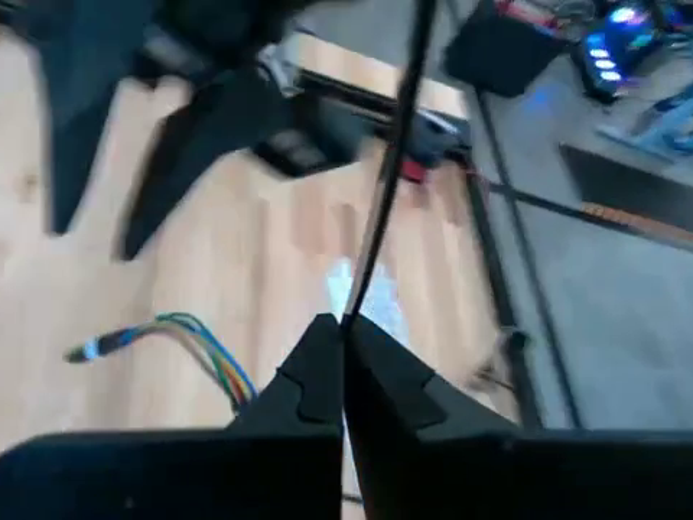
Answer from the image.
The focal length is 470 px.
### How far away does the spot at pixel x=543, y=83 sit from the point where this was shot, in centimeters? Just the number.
286.2

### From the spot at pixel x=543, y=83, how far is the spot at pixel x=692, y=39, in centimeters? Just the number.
80.5

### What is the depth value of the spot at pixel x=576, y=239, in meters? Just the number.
2.200

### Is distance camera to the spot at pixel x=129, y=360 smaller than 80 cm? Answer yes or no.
Yes

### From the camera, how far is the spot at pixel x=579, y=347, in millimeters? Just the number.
1845

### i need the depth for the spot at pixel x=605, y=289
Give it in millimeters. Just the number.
2098

